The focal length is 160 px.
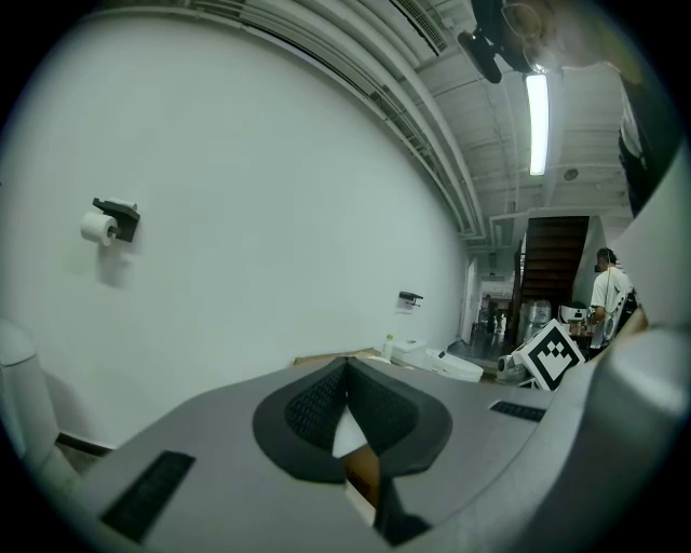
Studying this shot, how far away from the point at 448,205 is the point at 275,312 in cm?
295.6

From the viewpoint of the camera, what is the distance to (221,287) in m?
0.520

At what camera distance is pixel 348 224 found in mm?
908

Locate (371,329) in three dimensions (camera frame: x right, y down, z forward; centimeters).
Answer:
(20.5, 35.6, 106.9)

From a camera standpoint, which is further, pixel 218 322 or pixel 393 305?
pixel 393 305

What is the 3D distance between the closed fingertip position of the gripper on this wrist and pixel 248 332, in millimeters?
628

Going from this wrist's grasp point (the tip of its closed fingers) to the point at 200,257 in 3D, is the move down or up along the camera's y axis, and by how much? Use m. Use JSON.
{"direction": "up", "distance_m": 0.124}

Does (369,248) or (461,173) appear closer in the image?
(369,248)

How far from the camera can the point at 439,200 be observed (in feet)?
6.624

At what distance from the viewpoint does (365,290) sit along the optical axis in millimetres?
1012

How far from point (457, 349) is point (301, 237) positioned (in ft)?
11.408

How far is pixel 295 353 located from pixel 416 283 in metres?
1.238

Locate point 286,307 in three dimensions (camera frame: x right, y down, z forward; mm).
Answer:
(-240, 130, 687)

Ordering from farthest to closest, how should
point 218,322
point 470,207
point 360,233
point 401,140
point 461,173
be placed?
point 470,207, point 461,173, point 401,140, point 360,233, point 218,322

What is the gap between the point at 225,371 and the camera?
511mm

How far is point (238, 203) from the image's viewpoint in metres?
0.542

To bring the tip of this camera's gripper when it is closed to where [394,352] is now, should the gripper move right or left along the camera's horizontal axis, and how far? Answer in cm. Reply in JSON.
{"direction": "right", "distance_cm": 32.6}

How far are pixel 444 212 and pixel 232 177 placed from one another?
2.619 metres

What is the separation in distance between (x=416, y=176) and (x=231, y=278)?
192.7cm

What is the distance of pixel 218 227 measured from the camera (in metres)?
0.504

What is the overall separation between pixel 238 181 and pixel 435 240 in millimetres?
2035

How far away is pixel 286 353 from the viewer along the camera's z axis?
0.685 m

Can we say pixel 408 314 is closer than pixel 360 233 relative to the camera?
No

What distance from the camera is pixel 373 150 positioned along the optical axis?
41.62 inches

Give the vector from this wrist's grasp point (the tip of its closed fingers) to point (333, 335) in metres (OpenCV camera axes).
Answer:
(-0.055, 0.260, 0.746)

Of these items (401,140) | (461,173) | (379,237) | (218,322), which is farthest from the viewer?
(461,173)

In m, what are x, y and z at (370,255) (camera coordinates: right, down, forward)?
(0.188, -0.143, 1.038)
